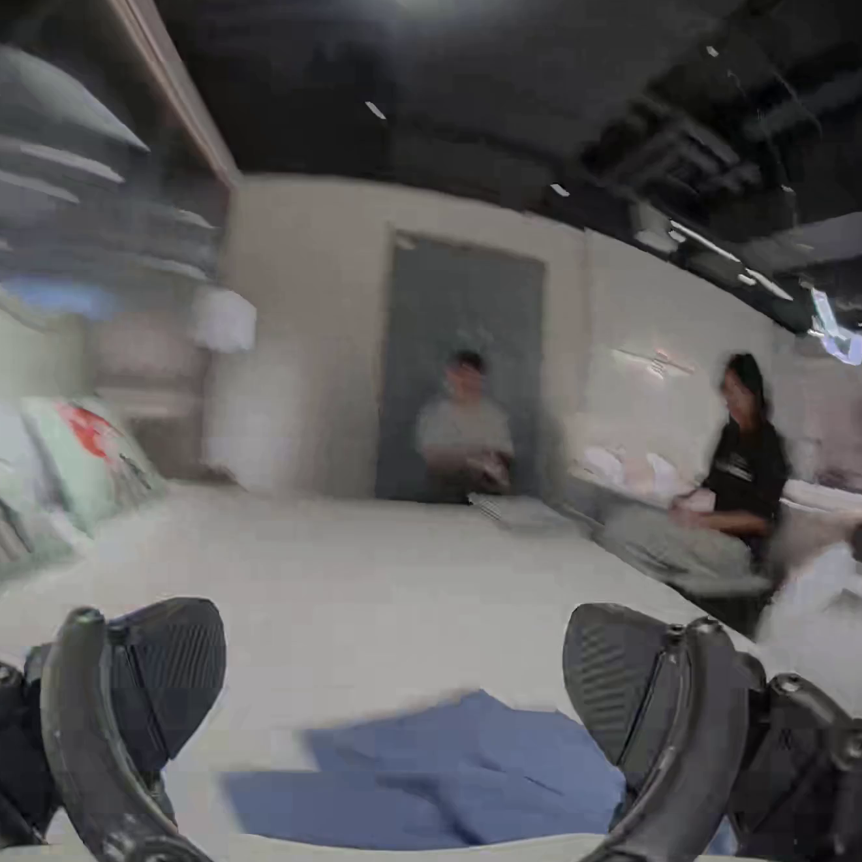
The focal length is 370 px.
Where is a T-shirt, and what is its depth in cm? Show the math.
Location: (450, 425)
Edges: (417, 425), (508, 427)
Span in pixels = sqrt((508 - 417)**2 + (427 - 425)**2) = 91 px
Actual span ~ 52.1 cm
Distance = focal length * actual span / span in pixels = 370 * 52.1 / 91 = 211.8 cm
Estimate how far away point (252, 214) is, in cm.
266.8
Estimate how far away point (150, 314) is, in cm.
172.5
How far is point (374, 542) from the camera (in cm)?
100.2
